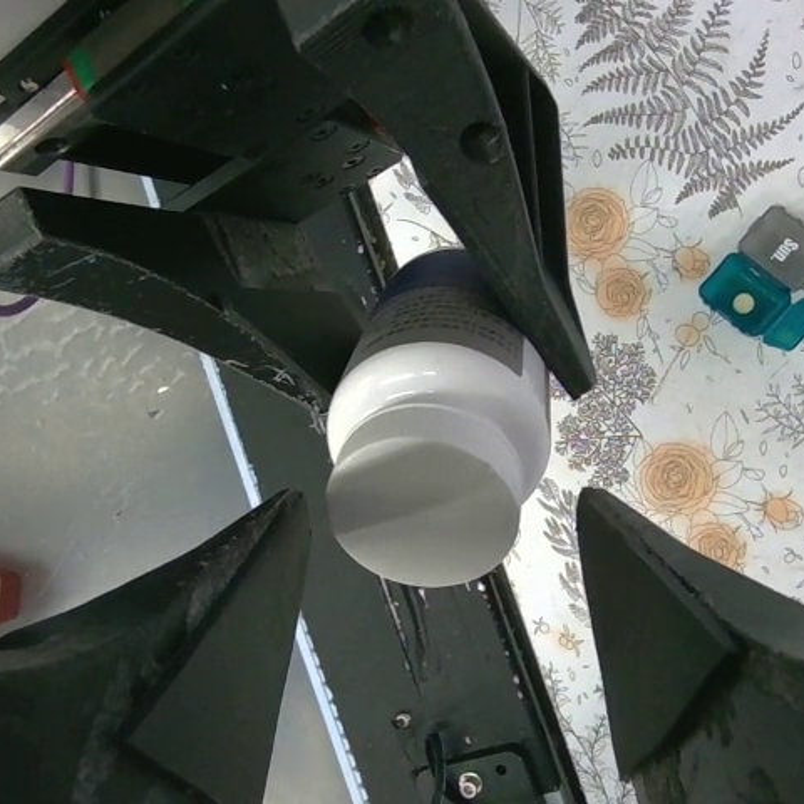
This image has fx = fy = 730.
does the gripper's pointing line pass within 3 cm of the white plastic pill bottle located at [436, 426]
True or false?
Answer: true
